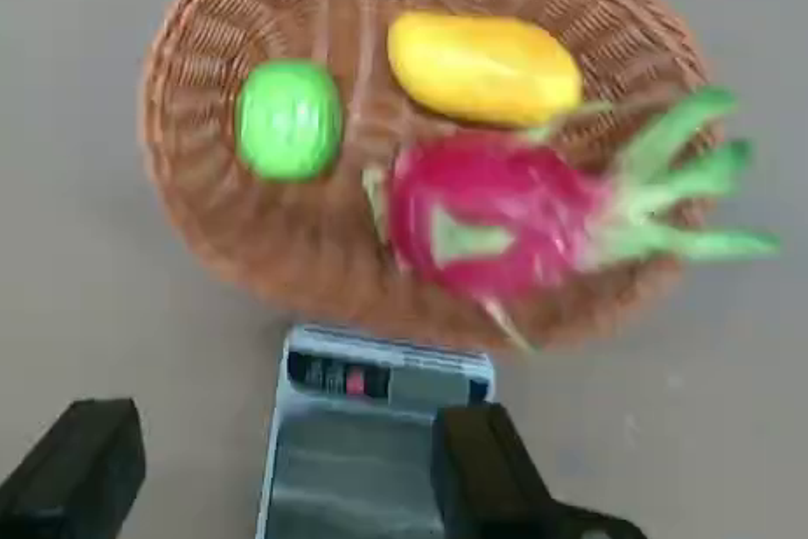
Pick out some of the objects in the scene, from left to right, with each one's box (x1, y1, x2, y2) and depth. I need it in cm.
- green fruit: [236, 60, 343, 180], 39.2 cm
- pink dragon fruit: [364, 88, 778, 348], 34.8 cm
- yellow mango: [388, 10, 582, 126], 39.1 cm

